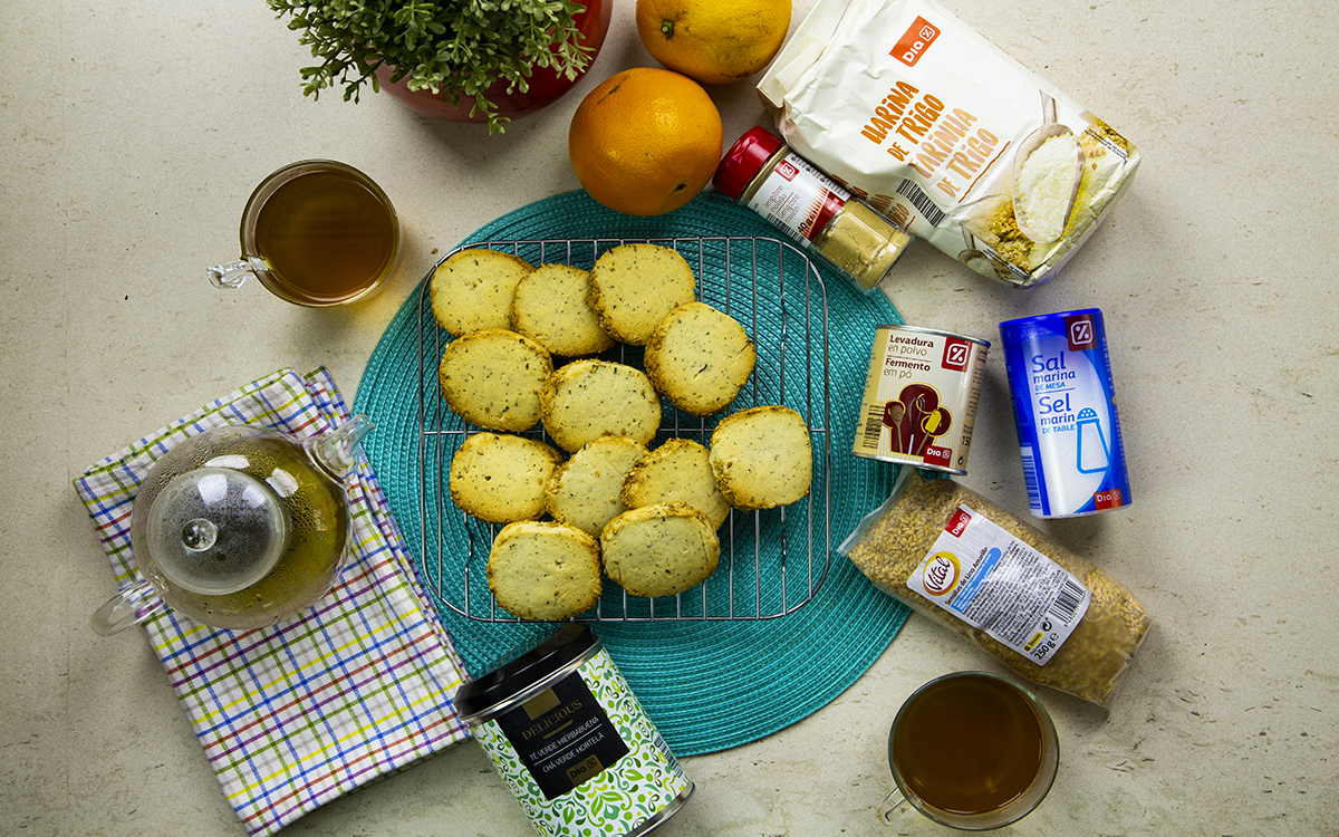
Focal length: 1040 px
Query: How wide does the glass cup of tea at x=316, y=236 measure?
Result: It's about 91mm across.
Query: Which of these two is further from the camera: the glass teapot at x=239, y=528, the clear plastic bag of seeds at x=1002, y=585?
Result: The farther one is the clear plastic bag of seeds.
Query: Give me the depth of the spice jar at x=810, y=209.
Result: 643mm.
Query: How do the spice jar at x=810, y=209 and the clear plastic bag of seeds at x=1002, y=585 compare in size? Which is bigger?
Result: The clear plastic bag of seeds is physically larger.
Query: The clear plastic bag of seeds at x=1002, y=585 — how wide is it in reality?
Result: That'd be about 76mm.
